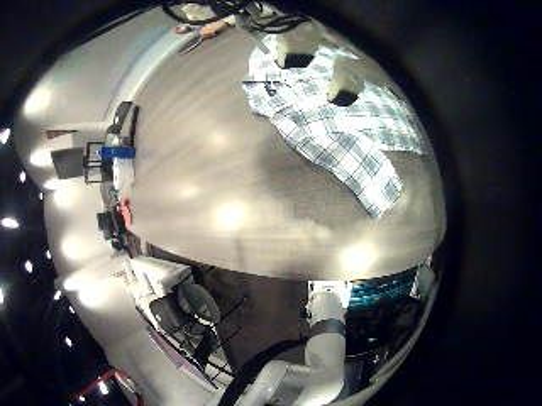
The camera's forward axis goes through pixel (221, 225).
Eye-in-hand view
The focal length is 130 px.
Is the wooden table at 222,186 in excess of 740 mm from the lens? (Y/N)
N
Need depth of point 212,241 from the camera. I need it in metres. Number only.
0.379
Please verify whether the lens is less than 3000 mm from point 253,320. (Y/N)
Y
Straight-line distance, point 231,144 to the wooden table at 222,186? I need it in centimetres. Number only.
10.9
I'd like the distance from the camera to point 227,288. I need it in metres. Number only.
1.489
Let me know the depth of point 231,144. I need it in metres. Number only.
0.278
